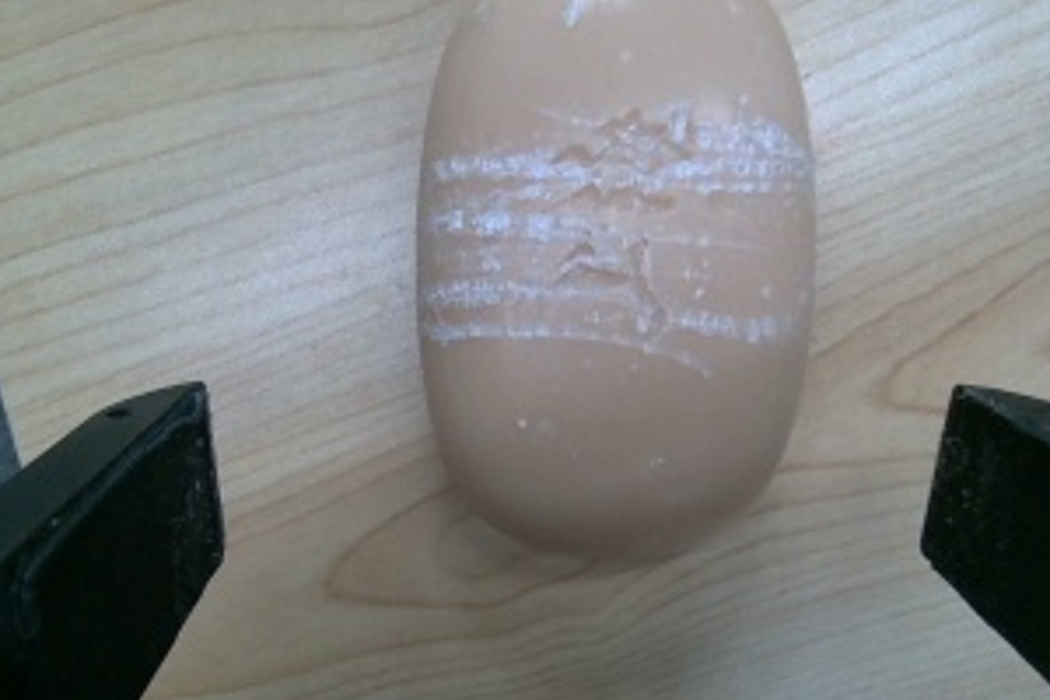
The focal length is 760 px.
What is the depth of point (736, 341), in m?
0.102
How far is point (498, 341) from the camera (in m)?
0.104
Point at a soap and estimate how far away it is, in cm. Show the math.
Pixel: (614, 208)
Opposite edges: (418, 271), (810, 271)
Apparent size = 810 - 418 = 392 px
Real size: about 5.5 cm
Depth = focal length * real size / apparent size = 760 * 5.5 / 392 = 10.7 cm
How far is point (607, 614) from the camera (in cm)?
12.9
